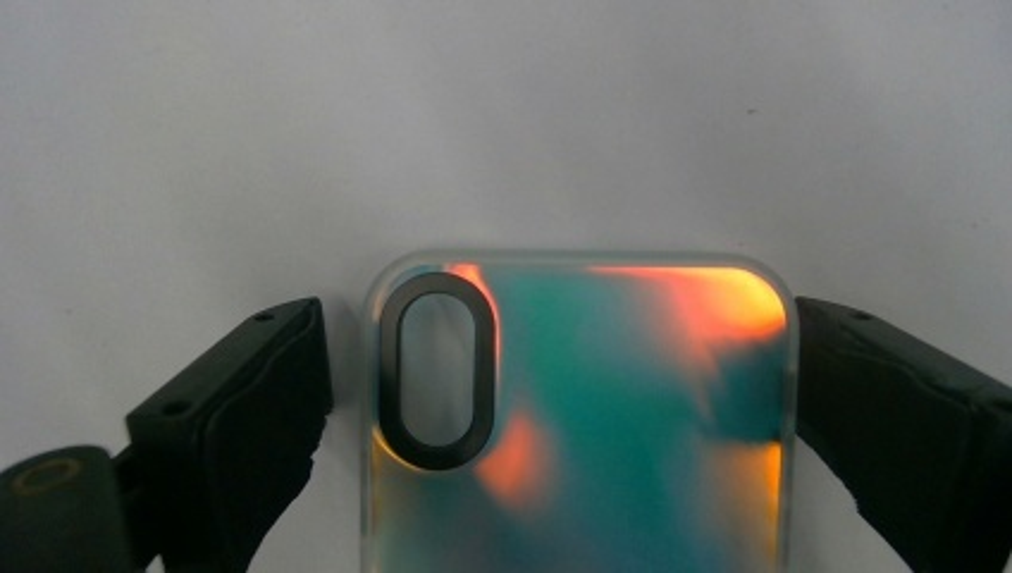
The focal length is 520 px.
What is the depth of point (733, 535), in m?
0.088
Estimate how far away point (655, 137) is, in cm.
9.7
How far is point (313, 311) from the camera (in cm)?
8.1
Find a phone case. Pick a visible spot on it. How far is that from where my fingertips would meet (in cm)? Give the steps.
Where the fingertips would meet: pixel (546, 316), depth ≈ 11.2 cm
Phone case: pixel (612, 469), depth ≈ 8.6 cm
Ahead = object depth - fingertip depth = 8.6 - 11.2 = -2.6 cm
Right of the fingertips ≈ 0.9 cm
Down from the fingertips ≈ 2.4 cm
Distance = sqrt(ahead^2 + right^2 + down^2) = sqrt((-2.6)^2 + 0.9^2 + 2.4^2) = 3.7 cm
